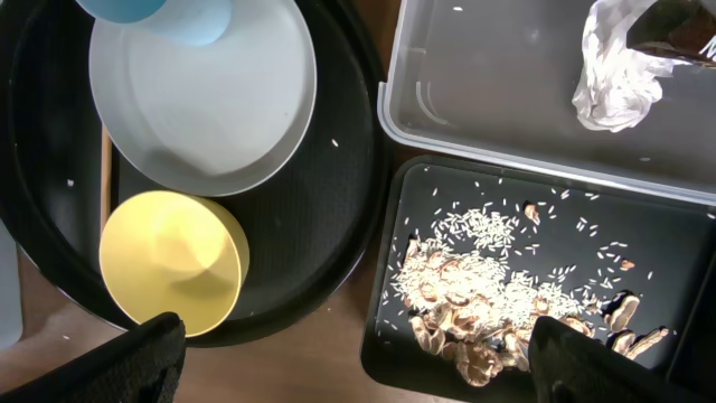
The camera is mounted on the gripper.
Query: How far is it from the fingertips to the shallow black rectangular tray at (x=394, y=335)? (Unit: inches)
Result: ~9.7in.
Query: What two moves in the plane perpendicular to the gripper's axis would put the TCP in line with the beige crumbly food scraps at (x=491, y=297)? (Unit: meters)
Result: 0.114m to the right / 0.130m down.
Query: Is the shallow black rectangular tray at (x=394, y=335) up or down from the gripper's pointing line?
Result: Down.
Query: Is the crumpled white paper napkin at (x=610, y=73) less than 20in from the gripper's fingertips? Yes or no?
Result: Yes.
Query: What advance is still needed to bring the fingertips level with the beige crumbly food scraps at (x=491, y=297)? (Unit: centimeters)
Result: ~17.3cm.
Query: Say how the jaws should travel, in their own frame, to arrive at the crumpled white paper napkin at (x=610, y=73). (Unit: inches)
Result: 6.3in to the right / 2.0in up / 6.7in forward.
